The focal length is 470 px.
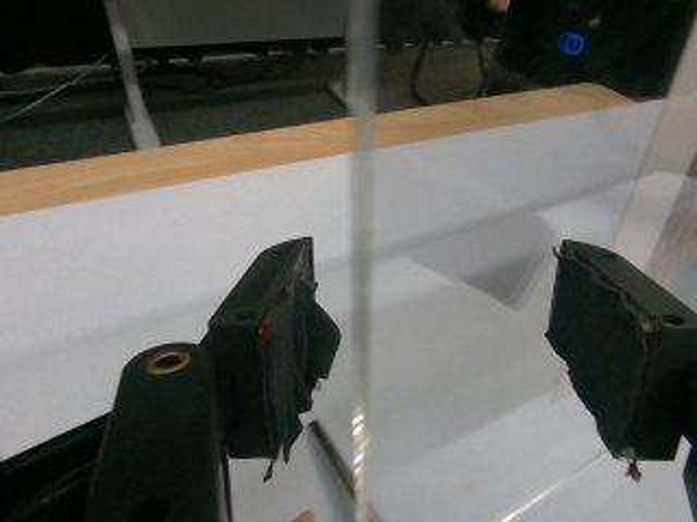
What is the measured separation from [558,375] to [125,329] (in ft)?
0.691

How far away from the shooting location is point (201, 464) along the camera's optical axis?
54mm

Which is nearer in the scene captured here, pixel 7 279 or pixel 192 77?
pixel 7 279

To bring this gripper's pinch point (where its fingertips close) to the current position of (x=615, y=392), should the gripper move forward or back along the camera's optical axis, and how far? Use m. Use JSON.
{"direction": "back", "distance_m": 0.036}

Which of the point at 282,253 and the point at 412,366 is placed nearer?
the point at 282,253

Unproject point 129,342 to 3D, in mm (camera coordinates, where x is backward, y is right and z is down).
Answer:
(-227, -100, 38)

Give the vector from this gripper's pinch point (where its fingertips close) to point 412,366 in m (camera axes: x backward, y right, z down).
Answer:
(-0.114, 0.011, 0.043)

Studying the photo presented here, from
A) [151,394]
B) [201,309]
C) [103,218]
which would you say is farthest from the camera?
[103,218]

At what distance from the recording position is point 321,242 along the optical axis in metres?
0.288

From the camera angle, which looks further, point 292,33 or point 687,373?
point 292,33

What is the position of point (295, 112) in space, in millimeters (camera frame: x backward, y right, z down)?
(-1844, -200, -574)

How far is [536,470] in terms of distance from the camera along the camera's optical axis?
0.190 metres

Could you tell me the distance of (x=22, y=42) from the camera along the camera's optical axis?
165.7 centimetres

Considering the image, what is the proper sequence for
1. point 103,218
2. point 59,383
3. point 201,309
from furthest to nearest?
point 103,218 > point 201,309 > point 59,383

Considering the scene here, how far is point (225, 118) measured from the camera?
1747mm

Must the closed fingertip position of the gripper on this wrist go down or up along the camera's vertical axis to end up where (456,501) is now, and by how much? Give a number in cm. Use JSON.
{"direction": "down", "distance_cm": 8.6}

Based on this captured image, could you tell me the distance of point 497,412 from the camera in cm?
21.0

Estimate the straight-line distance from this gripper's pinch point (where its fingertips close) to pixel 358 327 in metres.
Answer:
0.133

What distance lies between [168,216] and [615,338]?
27.1 centimetres

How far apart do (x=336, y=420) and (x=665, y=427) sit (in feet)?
0.491

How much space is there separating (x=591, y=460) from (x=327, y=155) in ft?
0.977

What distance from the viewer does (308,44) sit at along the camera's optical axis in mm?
2223

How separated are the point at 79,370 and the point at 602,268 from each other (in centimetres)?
21.3

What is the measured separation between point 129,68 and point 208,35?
0.283m

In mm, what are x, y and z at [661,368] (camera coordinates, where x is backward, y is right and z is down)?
(-67, 47, 16)

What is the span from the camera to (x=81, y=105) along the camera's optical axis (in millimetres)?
1702

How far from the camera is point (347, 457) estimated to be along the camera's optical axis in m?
0.191
